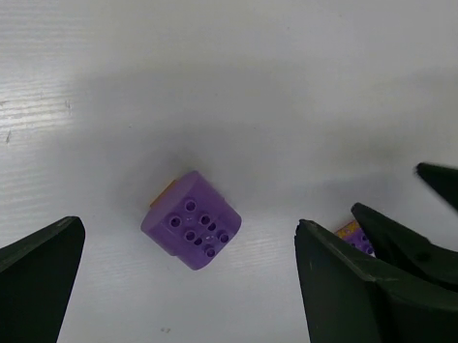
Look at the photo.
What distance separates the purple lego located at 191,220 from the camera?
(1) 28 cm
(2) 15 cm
(1) 28 cm
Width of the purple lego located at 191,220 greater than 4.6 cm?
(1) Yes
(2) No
(1) Yes
